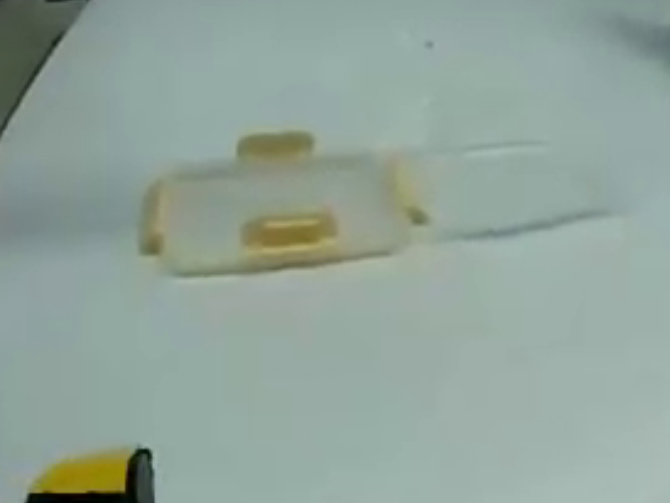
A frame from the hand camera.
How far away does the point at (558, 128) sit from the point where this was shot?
Roughly 494 millimetres
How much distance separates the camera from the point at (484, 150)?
Roughly 457 millimetres
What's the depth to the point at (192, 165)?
Roughly 423 millimetres
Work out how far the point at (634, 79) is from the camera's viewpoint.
Roughly 621 millimetres
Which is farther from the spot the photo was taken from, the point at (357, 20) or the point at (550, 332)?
The point at (357, 20)
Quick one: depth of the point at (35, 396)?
Roughly 266 millimetres
